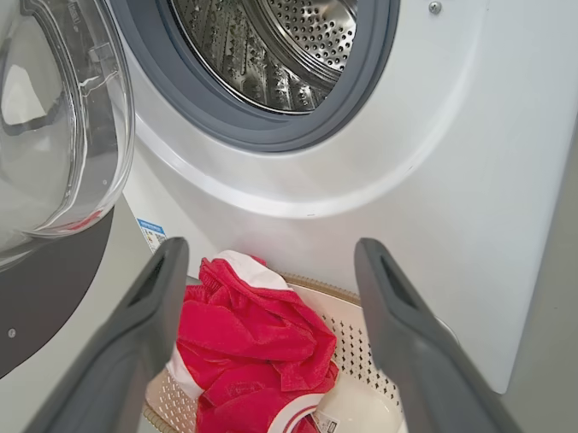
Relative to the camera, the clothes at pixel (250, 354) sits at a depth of 18.5 inches.
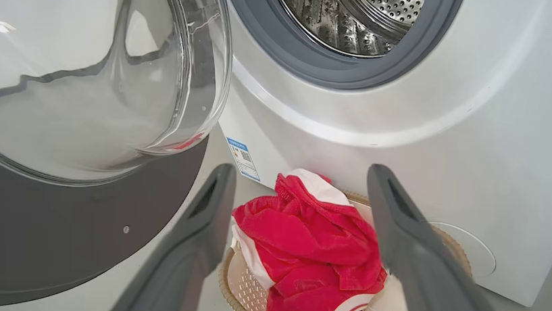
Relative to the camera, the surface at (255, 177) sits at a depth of 29.7 inches.
